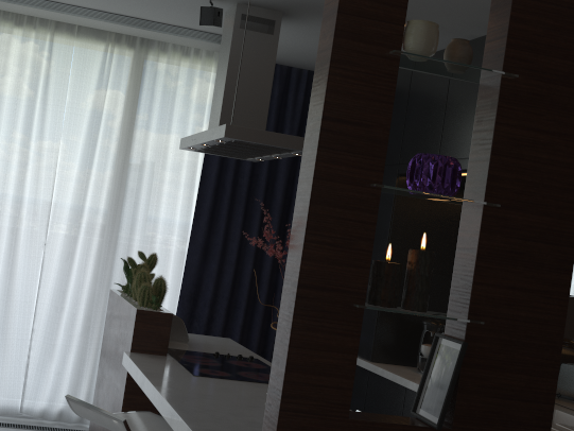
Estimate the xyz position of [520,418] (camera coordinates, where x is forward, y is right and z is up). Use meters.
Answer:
(2.41, 0.58, -0.51)

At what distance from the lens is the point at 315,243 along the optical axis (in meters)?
2.24

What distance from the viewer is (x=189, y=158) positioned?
622 cm

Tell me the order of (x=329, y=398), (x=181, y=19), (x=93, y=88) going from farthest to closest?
1. (x=93, y=88)
2. (x=181, y=19)
3. (x=329, y=398)

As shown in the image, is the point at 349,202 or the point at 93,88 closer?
the point at 349,202

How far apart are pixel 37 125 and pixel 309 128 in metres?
3.98

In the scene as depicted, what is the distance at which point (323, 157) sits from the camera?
7.35 feet

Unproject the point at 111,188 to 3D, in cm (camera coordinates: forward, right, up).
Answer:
(607, -115, 18)

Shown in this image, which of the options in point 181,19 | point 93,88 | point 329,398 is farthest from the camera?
point 93,88

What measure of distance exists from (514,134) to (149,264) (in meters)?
2.86

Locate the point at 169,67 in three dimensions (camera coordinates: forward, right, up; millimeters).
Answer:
(6136, -778, 978)

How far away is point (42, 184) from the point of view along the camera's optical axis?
5.94 m

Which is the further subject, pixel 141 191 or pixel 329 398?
pixel 141 191

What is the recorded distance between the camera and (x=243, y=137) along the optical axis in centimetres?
421

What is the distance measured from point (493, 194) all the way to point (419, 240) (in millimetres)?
217

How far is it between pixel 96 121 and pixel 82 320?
1.30 metres

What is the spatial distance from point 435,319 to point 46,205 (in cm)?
253

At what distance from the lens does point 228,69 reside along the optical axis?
477 centimetres

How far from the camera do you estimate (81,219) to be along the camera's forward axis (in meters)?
5.97

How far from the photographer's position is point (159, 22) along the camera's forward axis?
5493mm

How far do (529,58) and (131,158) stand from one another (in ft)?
13.3

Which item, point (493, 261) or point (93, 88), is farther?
point (93, 88)

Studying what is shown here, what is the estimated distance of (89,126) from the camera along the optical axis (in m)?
5.99
